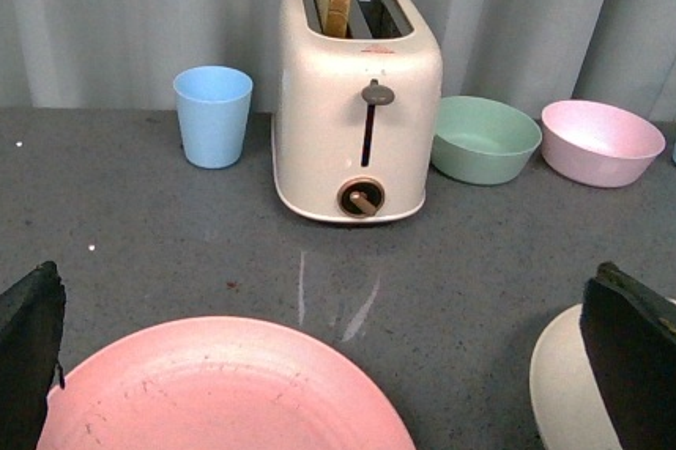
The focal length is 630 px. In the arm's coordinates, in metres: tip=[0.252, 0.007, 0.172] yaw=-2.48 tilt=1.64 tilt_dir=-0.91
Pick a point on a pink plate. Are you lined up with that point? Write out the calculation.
Pink plate: pixel (226, 428)
Going straight down, the gripper lands: below the image
Offset right in the image ≈ -0.024 m
Offset up in the image ≈ 0.184 m
Image right, in the arm's axes = (cos(yaw), sin(yaw)) = (cos(-2.48), sin(-2.48)) = (-0.789, -0.614)
Image up, in the arm's axes = (-sin(yaw), cos(yaw)) = (0.614, -0.789)
Move = offset right × image right + offset up × image up = -0.024 × (-0.789, -0.614) + 0.184 × (0.614, -0.789) = (0.132, -0.130) m
Target = tip + move = (0.252, 0.007) + (0.132, -0.130) = (0.384, -0.123) m
Distance to move = √(0.132² + (-0.130)²) = 0.185 m
Lined up (within 0.02 m)? 0.185 ≥ 0.02, so no
